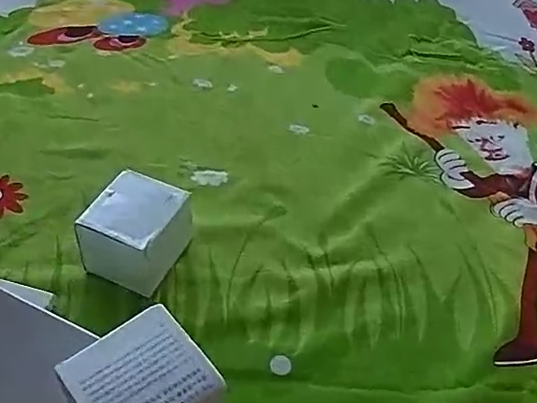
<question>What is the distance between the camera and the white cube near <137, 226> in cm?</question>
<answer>Close to 26.3 centimetres.</answer>
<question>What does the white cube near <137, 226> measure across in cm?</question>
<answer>Roughly 5.2 centimetres.</answer>
